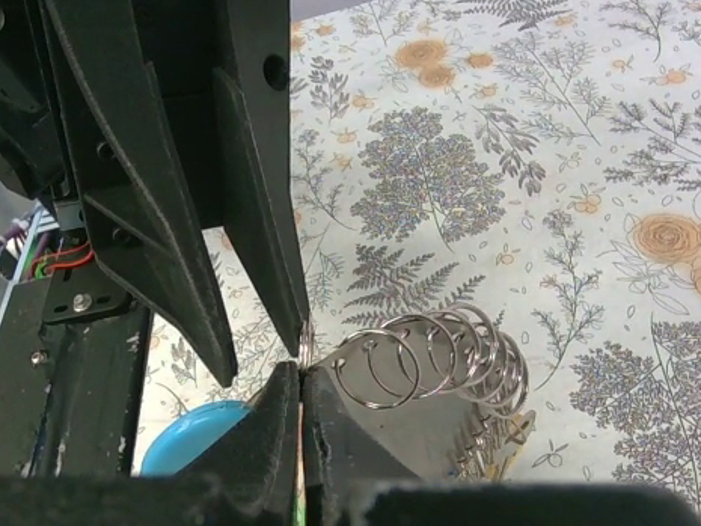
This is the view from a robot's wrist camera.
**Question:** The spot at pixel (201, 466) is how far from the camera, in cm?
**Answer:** The depth is 8.2 cm.

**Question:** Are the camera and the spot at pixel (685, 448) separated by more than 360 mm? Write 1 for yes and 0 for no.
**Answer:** 0

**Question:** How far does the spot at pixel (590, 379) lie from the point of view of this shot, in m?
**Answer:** It's about 0.315 m away.

